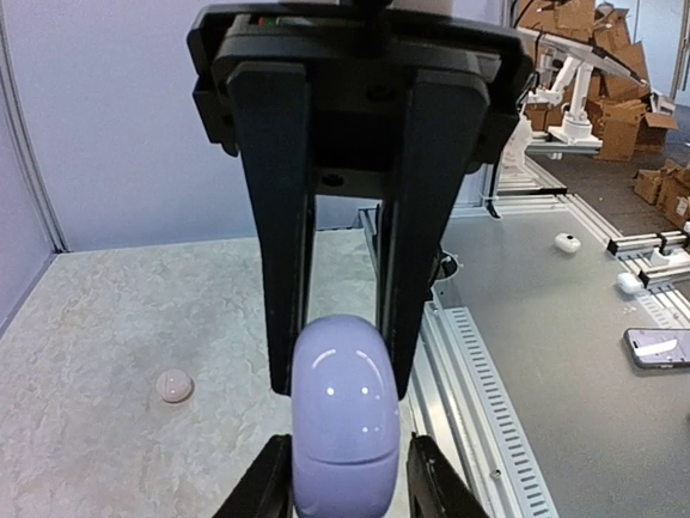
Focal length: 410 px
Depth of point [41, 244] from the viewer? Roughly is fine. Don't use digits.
thirty inches

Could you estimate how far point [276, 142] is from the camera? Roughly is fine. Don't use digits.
four inches

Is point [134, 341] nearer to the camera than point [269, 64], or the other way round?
point [269, 64]

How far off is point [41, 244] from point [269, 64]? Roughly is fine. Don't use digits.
thirty-eight inches

